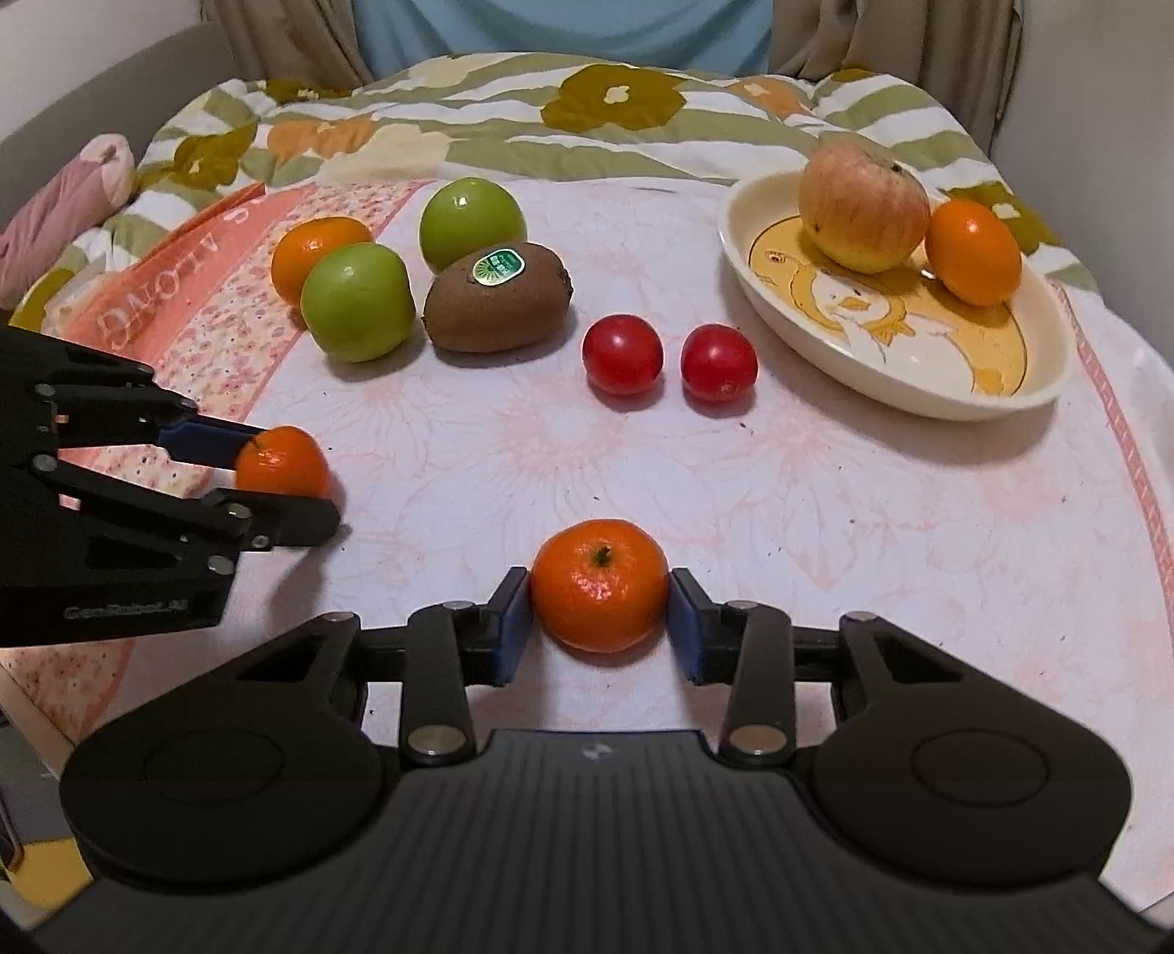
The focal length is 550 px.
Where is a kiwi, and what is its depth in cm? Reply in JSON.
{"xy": [483, 306], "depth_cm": 21.1}
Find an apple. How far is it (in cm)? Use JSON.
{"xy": [356, 296], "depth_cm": 20.5}
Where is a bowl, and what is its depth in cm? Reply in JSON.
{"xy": [890, 336], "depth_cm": 22.7}
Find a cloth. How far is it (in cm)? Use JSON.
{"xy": [955, 61], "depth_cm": 83.7}
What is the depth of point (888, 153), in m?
0.672
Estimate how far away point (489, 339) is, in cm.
21.9
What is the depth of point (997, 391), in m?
0.205
